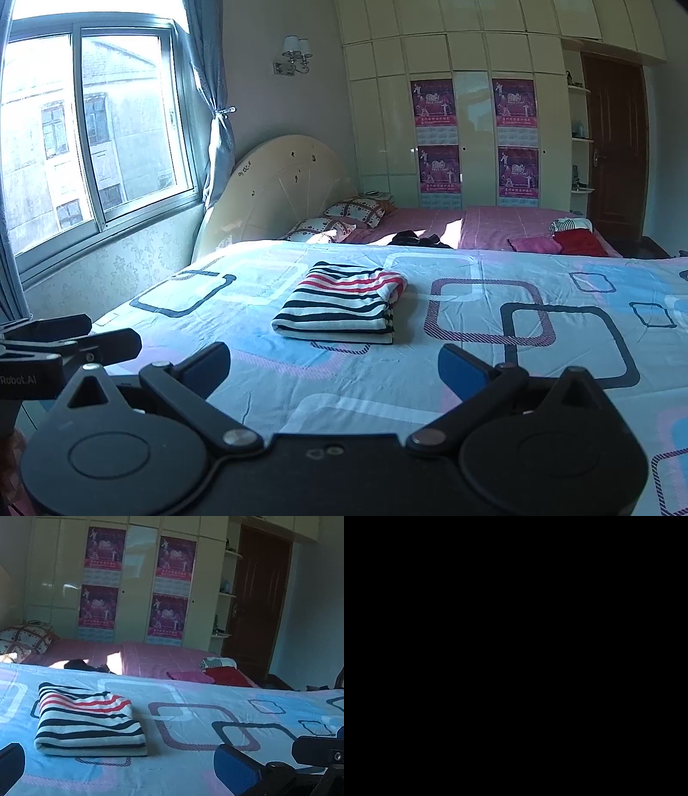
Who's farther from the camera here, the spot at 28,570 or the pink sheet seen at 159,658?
The spot at 28,570.
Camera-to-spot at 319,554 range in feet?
10.8 feet.
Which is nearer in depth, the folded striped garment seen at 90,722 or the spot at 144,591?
The folded striped garment seen at 90,722.
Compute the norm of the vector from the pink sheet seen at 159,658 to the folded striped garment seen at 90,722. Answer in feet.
5.3 feet.
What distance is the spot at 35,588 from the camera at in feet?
9.2 feet.
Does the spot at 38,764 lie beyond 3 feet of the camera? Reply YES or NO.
NO.
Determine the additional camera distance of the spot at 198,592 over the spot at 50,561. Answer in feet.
1.4 feet.
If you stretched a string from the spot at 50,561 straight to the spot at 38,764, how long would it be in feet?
9.1 feet.
